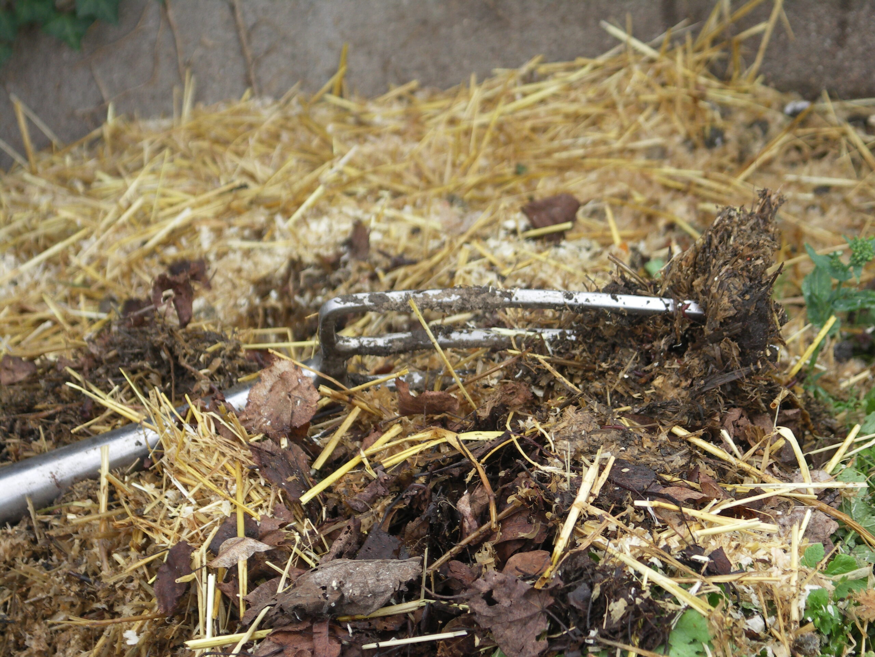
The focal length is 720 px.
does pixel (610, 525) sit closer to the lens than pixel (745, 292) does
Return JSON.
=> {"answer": true}
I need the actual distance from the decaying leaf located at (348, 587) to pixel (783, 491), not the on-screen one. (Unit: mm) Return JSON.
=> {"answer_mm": 264}
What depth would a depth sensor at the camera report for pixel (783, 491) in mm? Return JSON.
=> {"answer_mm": 437}
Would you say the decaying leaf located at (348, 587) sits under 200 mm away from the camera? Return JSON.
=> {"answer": false}
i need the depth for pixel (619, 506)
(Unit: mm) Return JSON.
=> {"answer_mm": 426}
